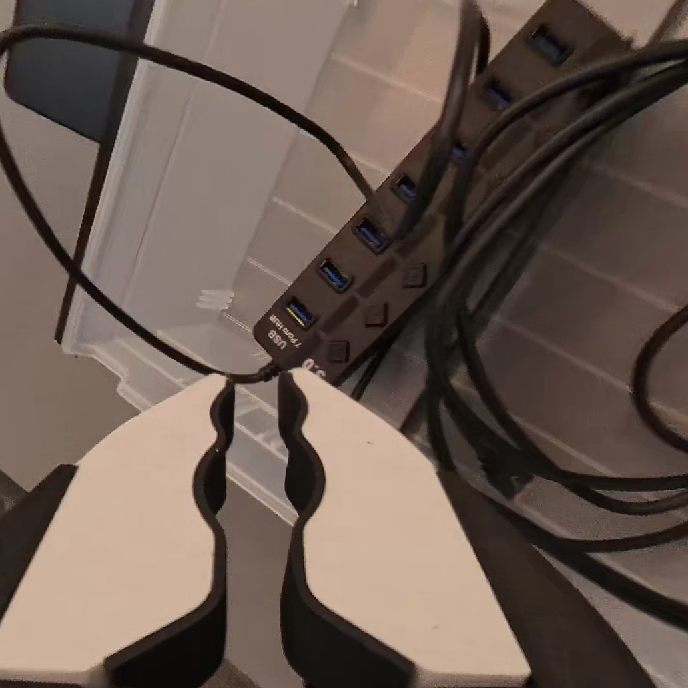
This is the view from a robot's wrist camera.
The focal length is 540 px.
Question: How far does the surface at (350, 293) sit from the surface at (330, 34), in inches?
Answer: Approx. 5.0 in

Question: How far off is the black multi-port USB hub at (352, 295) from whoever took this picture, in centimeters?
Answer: Approx. 23.9 cm

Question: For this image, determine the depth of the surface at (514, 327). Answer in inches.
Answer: Approx. 10.2 in

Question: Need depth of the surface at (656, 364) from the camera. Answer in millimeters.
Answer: Approx. 243 mm

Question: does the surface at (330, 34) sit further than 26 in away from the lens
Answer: No

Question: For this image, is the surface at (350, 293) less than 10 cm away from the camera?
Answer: No

